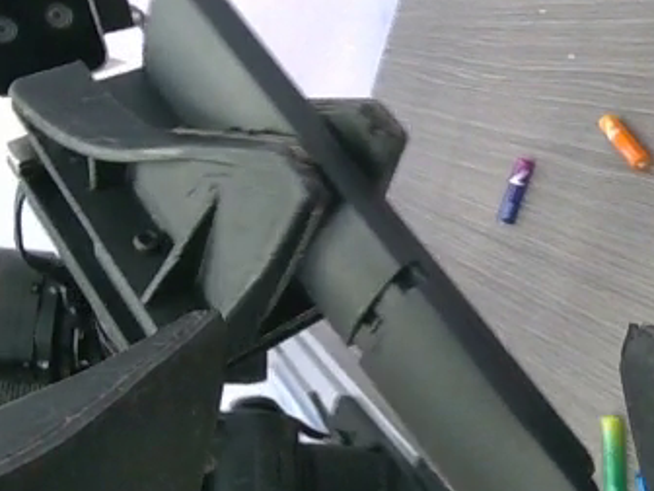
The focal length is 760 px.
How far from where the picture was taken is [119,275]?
21.7cm

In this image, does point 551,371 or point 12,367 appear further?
point 551,371

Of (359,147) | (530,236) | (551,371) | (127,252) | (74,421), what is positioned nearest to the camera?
(74,421)

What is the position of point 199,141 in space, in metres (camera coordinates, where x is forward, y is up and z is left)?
(0.186, 0.025, 0.029)

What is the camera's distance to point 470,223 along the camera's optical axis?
1.728 feet

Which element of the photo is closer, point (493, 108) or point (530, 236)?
point (530, 236)

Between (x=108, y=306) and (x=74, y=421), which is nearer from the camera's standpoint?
(x=74, y=421)

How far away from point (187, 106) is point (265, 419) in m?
0.34

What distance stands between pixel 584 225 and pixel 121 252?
11.11 inches

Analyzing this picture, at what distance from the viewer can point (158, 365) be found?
121 mm

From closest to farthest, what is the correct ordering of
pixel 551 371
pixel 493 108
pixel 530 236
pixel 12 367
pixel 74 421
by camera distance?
pixel 74 421
pixel 12 367
pixel 551 371
pixel 530 236
pixel 493 108

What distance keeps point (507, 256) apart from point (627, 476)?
168 millimetres

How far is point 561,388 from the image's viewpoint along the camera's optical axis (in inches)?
16.12

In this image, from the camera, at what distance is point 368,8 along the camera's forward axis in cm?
75.9

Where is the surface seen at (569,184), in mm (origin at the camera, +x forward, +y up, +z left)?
(436, 36, -143)

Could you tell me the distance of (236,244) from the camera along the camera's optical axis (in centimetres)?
18.8

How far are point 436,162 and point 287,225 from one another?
0.43 metres

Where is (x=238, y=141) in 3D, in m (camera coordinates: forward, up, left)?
(0.175, 0.023, 0.019)

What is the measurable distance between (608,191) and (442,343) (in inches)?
11.27

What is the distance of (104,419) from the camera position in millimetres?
102

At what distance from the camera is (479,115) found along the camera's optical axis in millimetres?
544

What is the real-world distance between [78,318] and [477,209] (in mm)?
303

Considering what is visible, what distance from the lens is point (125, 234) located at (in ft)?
0.73
